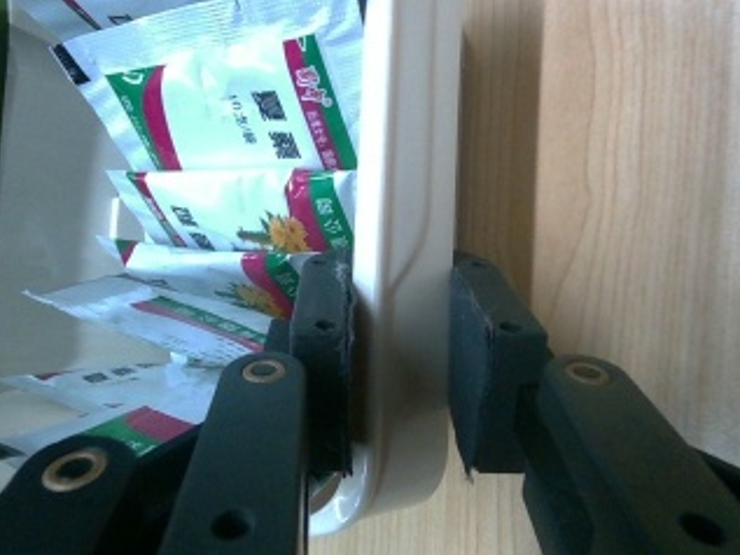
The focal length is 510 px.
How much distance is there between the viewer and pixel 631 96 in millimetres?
108

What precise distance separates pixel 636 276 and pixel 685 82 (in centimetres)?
3.8

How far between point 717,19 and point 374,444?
99 mm

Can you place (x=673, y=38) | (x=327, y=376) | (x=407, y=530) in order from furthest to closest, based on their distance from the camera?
(x=407, y=530)
(x=673, y=38)
(x=327, y=376)

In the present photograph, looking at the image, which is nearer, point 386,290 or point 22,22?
point 386,290

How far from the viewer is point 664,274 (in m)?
0.100

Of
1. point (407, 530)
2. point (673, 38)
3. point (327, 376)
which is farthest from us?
point (407, 530)

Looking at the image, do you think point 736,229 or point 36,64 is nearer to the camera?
point 736,229

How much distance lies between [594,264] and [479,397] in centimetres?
5.4

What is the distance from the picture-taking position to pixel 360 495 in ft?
0.283

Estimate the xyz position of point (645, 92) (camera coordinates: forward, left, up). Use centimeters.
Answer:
(10.5, -5.6, 3.8)

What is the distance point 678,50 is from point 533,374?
7.3 centimetres

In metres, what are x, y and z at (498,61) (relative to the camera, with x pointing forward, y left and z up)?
(0.139, -0.035, 0.059)

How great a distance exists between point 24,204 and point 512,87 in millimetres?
171

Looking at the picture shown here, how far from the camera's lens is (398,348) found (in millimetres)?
87

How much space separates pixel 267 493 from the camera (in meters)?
0.051

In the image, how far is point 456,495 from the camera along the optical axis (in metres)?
0.142

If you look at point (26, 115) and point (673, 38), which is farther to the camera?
point (26, 115)

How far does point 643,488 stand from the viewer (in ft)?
0.170

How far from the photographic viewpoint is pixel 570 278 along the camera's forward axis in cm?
11.7

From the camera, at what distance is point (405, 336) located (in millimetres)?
87

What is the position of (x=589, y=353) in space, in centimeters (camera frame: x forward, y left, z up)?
(11.2, -4.8, -1.7)
